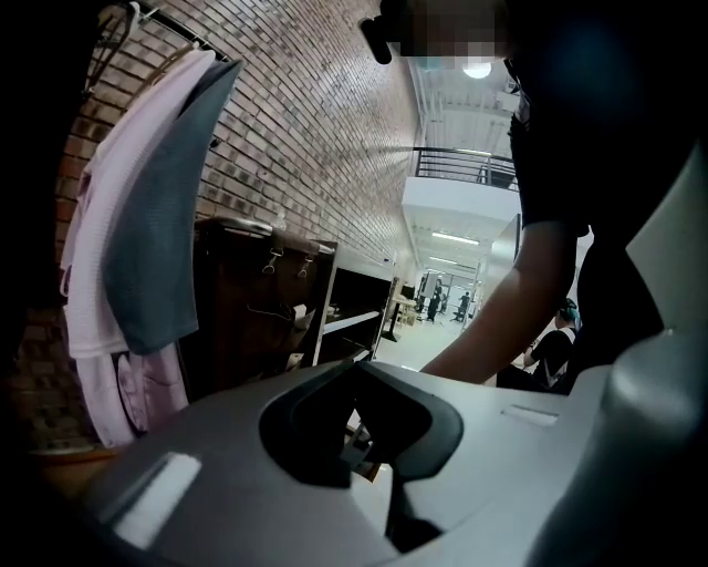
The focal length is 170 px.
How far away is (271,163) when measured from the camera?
66.0cm

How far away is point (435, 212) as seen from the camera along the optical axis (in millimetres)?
2830

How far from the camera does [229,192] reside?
1.772 ft

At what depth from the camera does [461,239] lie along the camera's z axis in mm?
3675

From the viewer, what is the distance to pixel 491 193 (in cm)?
223.3

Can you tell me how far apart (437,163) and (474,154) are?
0.84m

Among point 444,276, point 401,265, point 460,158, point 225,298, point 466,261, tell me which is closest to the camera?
point 225,298

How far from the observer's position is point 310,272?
1.572 ft

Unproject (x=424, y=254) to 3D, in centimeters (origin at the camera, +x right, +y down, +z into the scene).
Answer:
(238.4, -94.6, 533.9)

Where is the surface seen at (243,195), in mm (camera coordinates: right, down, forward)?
(-474, -376, 600)

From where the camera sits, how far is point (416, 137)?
2.96 m

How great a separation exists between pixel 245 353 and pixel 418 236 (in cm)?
476.5

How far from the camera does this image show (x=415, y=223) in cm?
365.0

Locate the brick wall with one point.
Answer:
(310, 111)

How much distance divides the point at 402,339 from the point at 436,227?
8.614 feet

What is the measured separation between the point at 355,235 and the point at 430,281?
13.451 feet

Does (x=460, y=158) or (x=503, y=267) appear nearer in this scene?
(x=503, y=267)

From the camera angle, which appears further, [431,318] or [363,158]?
[431,318]
